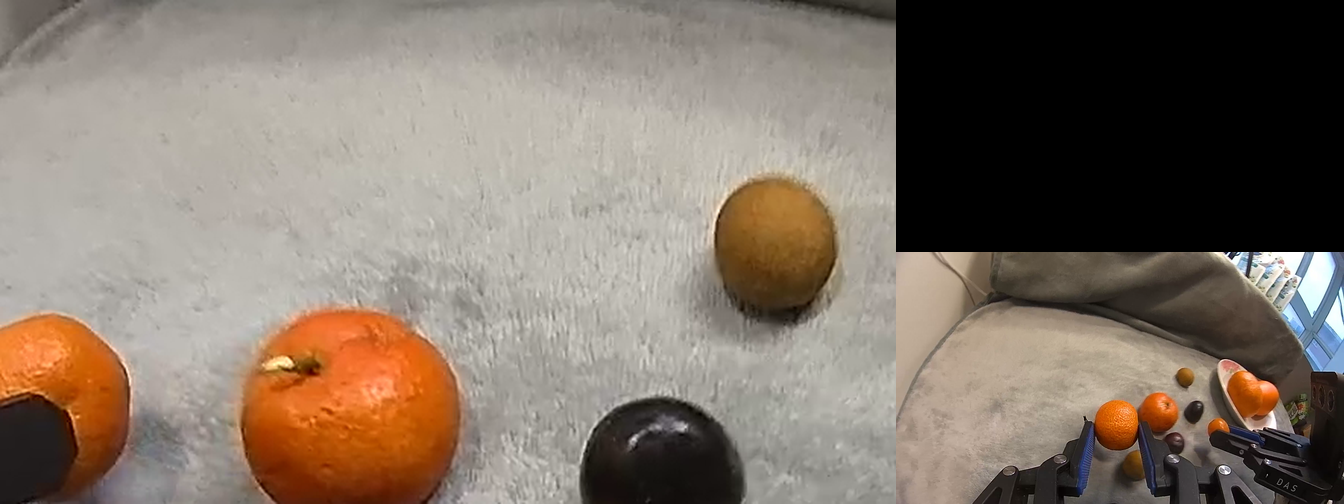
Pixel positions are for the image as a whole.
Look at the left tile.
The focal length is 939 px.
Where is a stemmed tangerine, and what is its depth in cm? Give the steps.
Position in the image: (351, 420)
Opposite edges: (239, 422), (462, 422)
Size in pixels = 462 - 239 = 223 px
Actual size ≈ 4.0 cm
Depth = focal length * actual size / size in pixels = 939 * 4.0 / 223 = 16.8 cm
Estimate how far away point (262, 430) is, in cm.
16.0
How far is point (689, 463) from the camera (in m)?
0.146
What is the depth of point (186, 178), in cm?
25.7
